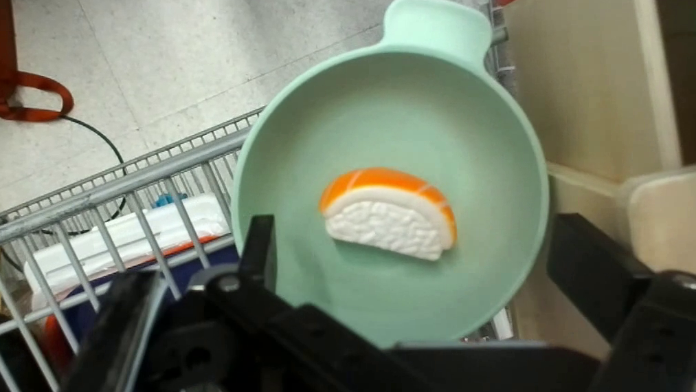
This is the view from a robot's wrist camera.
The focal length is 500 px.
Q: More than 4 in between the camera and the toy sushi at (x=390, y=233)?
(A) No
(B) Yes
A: B
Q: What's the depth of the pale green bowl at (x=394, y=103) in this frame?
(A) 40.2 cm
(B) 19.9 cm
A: B
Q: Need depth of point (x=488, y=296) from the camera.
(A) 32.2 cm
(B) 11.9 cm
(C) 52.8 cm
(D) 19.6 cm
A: D
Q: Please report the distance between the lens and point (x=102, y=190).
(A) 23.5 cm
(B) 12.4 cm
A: A
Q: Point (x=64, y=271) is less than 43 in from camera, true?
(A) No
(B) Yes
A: B
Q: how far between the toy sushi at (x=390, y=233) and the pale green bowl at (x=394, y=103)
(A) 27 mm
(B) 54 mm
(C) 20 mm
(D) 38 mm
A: B
